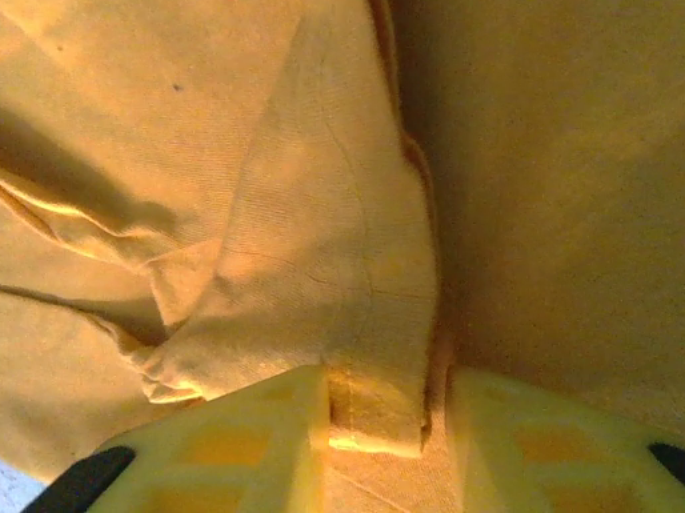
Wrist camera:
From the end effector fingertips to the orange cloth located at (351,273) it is 2 cm.
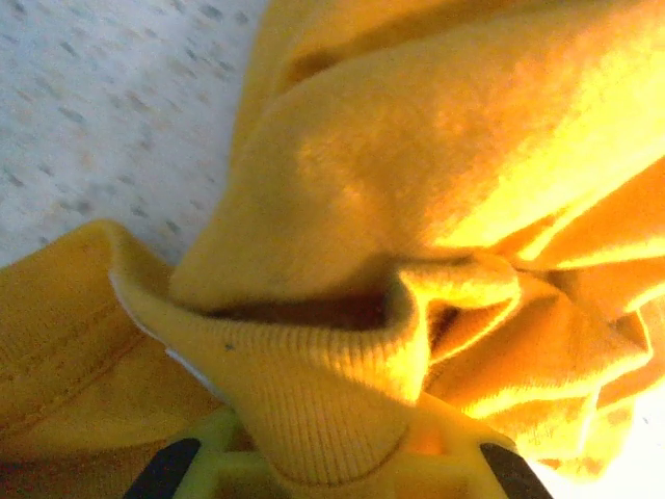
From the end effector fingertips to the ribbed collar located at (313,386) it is 4 cm.
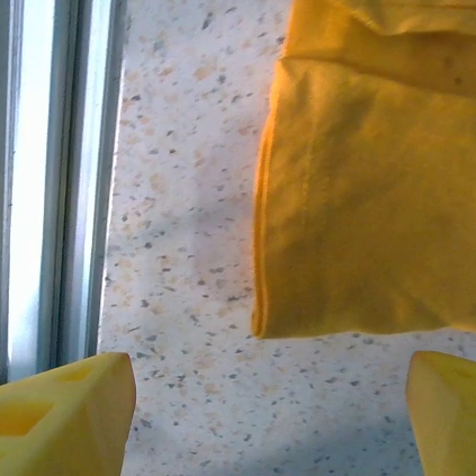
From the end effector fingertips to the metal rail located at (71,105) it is 10 cm.
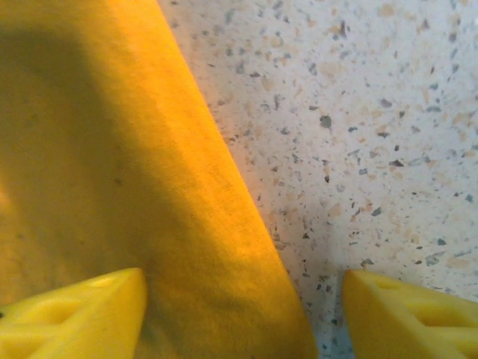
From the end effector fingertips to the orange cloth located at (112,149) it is 6 cm.
